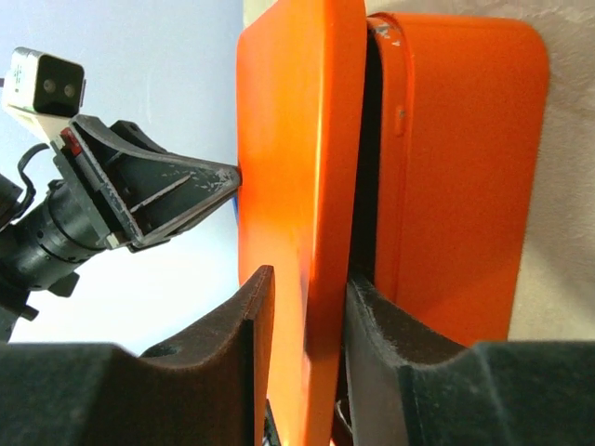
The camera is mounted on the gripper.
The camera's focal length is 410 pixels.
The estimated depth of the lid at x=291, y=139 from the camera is 13.8cm.
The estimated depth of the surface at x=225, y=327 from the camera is 8.6cm.
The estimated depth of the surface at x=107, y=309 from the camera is 68.6cm.
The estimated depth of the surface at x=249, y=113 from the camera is 23.1cm.
